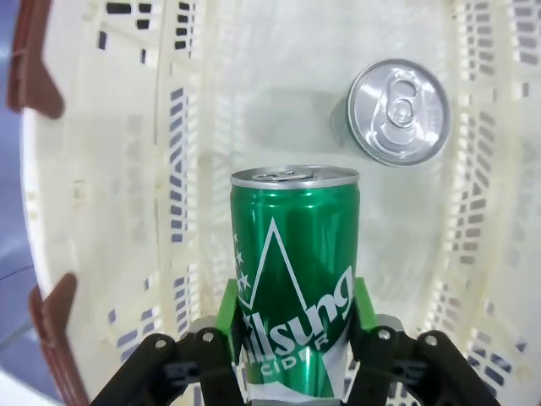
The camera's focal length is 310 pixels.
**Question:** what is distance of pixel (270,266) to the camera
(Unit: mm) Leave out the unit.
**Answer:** 104

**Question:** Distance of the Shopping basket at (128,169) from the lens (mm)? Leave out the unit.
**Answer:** 157

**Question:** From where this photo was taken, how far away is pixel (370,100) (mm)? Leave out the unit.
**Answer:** 129

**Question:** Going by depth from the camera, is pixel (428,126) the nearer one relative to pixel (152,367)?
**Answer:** no

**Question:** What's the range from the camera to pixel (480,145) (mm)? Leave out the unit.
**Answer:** 194

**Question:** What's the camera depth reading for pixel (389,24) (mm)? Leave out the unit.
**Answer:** 226

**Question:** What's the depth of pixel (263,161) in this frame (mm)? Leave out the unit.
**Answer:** 271

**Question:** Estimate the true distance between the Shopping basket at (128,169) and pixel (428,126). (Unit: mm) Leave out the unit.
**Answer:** 156

